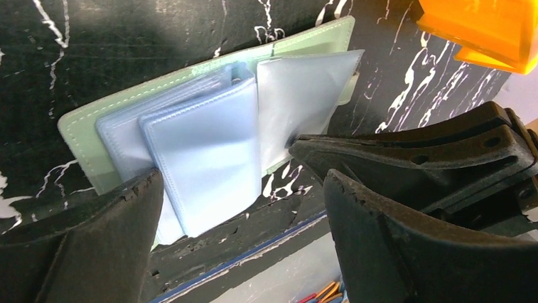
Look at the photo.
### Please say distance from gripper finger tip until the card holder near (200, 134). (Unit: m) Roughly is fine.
0.03 metres

